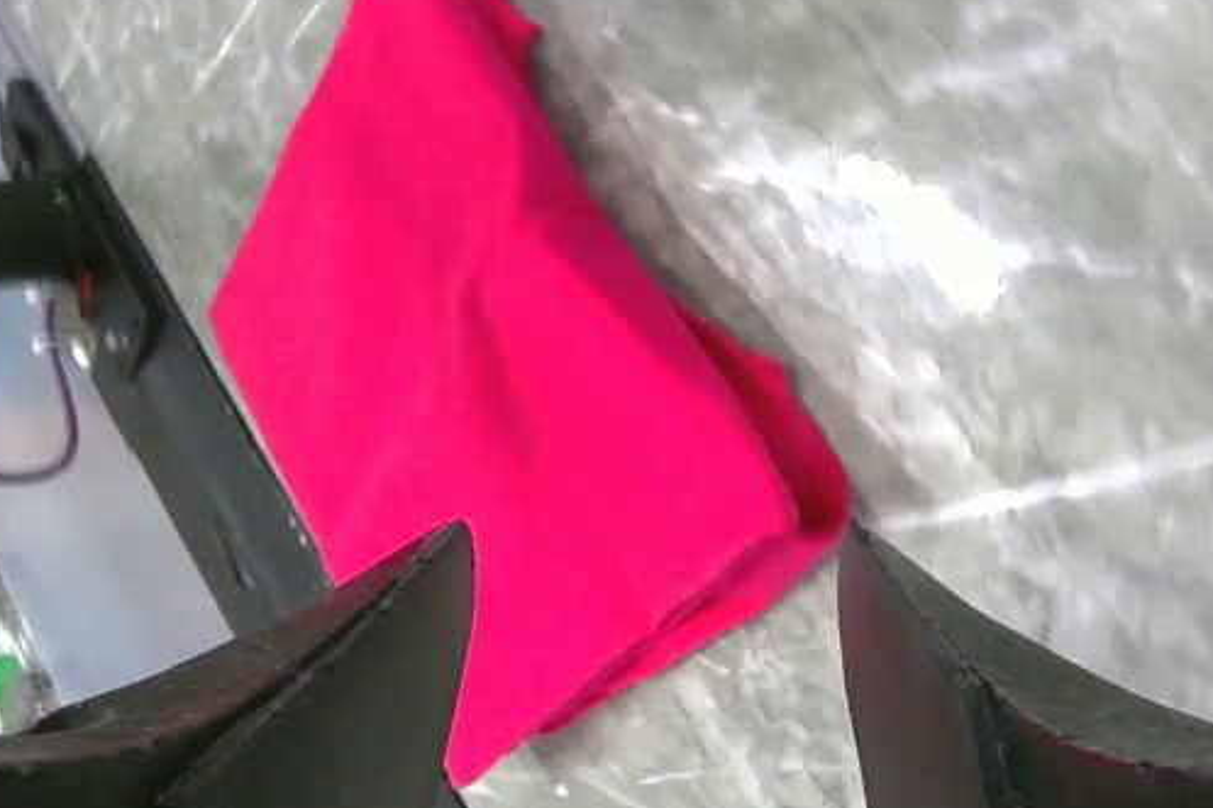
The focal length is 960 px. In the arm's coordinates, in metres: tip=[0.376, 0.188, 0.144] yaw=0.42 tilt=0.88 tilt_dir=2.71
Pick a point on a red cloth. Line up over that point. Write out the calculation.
Red cloth: pixel (452, 347)
Going straight down, the gripper lands at: (983, 399)
Offset right in the image ~ -0.166 m
Offset up in the image ~ 0.002 m
Image right, in the arm's axes = (cos(yaw), sin(yaw)) = (cos(0.42), sin(0.42)) = (0.913, 0.408)
Image up, in the arm's axes = (-sin(yaw), cos(yaw)) = (-0.408, 0.913)
Move = offset right * image right + offset up * image up = -0.166 * (0.913, 0.408) + 0.002 * (-0.408, 0.913) = (-0.152, -0.066) m
Target = tip + move = (0.376, 0.188) + (-0.152, -0.066) = (0.224, 0.122) m
Length of the move = sqrt((-0.152)**2 + (-0.066)**2) = 0.166 m
Lined up before moving (within 0.02 m)? 0.166 >= 0.02, so no
